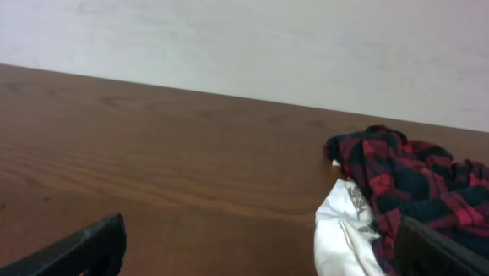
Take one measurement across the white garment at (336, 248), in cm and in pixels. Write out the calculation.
Physical size ≈ 6.9 cm
Edge pixels: (315, 258), (375, 232)
Size in pixels = √((375 − 315)² + (258 − 232)²) = 65 px
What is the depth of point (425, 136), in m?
0.556
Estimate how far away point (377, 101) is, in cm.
60.3
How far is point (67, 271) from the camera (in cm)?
6.8
